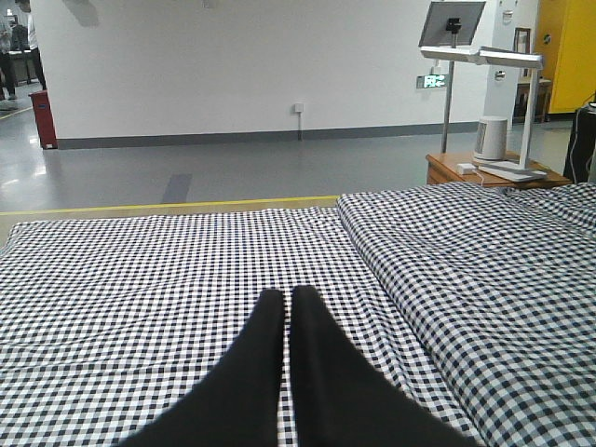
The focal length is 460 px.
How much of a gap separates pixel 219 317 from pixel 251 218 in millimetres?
541

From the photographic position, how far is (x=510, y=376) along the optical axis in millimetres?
651

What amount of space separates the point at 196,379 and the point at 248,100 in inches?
155.33

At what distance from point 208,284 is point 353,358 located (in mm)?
1013

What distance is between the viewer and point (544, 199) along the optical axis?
4.640 ft

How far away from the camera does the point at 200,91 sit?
4.418 metres

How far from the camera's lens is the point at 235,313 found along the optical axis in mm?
950

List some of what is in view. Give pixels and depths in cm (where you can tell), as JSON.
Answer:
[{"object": "white lamp", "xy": [530, 116]}, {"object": "bed", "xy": [140, 269], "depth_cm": 113.7}]

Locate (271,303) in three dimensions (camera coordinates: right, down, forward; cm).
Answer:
(-0.4, 2.4, 11.1)

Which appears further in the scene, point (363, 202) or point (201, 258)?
point (363, 202)

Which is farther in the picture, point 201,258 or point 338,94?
point 338,94

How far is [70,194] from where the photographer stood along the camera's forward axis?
10.751 ft

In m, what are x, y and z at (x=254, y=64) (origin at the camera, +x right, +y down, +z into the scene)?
(-0.312, -1.325, 4.370)

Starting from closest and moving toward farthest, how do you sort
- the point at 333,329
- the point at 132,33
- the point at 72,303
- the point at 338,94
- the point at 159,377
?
the point at 333,329, the point at 159,377, the point at 72,303, the point at 132,33, the point at 338,94

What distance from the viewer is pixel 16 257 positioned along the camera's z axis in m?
1.223

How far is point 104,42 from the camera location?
4177 millimetres

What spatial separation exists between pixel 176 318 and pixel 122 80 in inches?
152.64

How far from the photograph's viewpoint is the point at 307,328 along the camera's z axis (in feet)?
0.309
